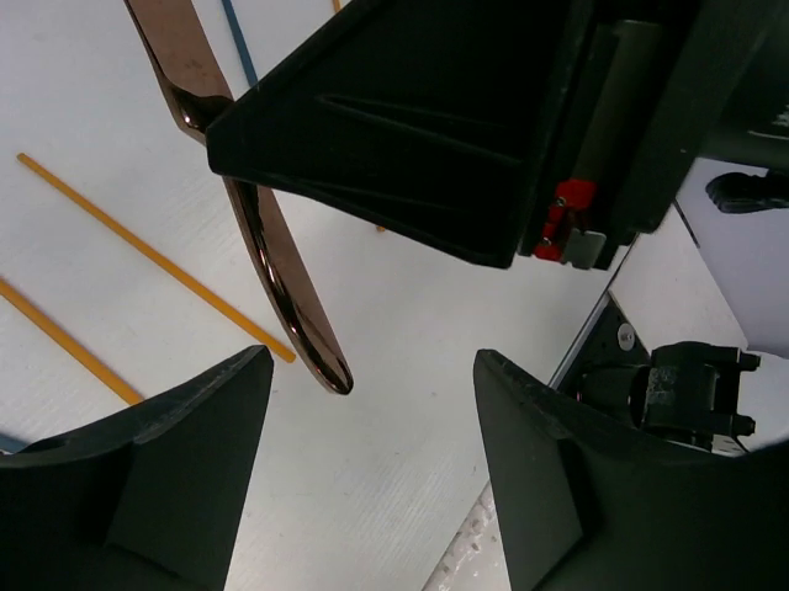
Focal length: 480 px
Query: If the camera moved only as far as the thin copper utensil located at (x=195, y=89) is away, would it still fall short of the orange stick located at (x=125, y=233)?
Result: yes
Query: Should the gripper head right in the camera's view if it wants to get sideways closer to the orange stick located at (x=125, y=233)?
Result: no
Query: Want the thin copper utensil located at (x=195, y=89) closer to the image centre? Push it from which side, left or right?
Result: left
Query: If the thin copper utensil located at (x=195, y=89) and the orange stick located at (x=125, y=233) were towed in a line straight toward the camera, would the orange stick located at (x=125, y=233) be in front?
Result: no
